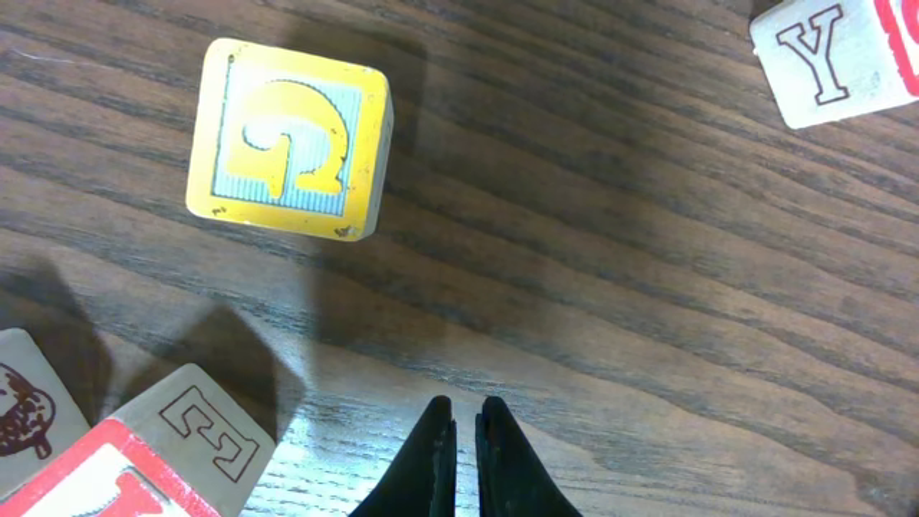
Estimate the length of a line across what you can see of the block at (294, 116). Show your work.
True span ~ 3.0 cm
Endpoints: (276, 228), (305, 54)
Span in pixels = sqrt((305 - 276)**2 + (228 - 54)**2) = 176 px
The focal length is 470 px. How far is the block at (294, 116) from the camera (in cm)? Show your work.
Distance = focal length * true span / span in pixels = 470 * 3.0 / 176 = 8.0 cm
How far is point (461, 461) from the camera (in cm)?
12.0
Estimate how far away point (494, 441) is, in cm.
7.5
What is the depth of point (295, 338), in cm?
11.2
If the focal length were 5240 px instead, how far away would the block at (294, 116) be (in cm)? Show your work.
Distance = focal length * true span / span in pixels = 5240 * 3.0 / 176 = 89.3 cm
